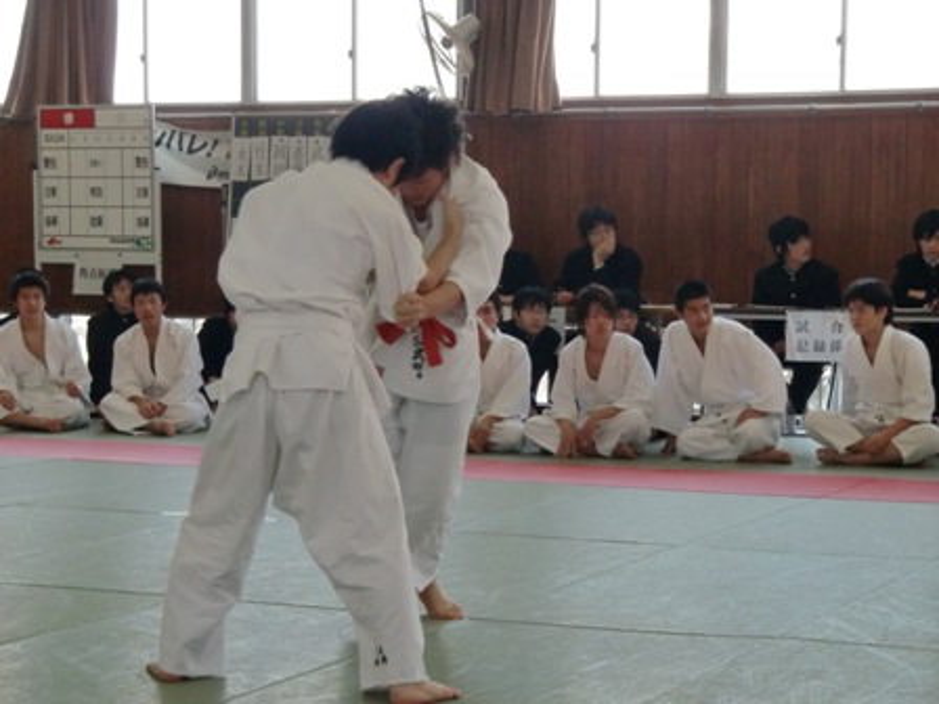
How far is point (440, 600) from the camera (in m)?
6.720
